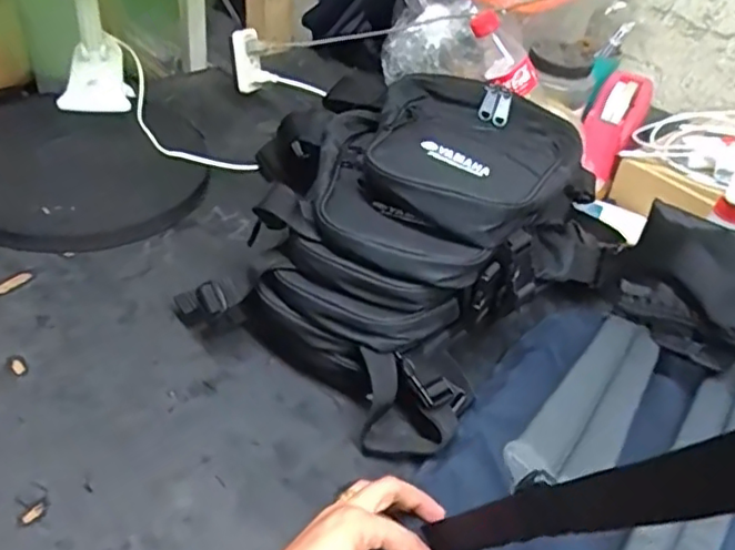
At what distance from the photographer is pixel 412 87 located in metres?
0.677

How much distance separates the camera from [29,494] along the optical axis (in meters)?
0.467

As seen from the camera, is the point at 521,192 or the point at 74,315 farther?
the point at 74,315

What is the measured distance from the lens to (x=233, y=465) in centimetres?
50.6

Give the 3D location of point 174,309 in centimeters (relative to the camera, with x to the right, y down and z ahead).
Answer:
(-17.8, 3.2, 62.4)

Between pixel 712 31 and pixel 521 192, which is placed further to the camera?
pixel 712 31

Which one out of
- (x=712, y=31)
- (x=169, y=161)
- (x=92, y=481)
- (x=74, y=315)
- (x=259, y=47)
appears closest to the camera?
(x=92, y=481)

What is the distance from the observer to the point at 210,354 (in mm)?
591

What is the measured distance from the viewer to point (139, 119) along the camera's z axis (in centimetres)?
81.9

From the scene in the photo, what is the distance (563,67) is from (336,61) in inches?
16.21

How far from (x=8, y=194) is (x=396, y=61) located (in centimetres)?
51.0

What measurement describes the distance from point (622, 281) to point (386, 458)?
0.322 meters

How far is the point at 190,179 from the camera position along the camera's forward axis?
0.771 m

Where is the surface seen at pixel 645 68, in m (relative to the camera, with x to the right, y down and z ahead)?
(0.491, -0.365, 1.188)

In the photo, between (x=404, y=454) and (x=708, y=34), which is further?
(x=708, y=34)

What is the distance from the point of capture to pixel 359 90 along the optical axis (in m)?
0.801

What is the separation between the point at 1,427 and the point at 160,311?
0.169 meters

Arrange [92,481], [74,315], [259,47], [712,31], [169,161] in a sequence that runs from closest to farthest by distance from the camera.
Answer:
[92,481] → [74,315] → [169,161] → [259,47] → [712,31]

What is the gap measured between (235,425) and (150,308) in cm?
16.2

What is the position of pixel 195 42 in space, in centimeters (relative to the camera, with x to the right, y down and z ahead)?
(-36.6, -49.6, 143.7)

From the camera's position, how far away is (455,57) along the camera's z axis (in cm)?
89.1

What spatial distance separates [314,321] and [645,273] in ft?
1.154

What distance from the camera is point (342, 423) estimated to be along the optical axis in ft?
1.827
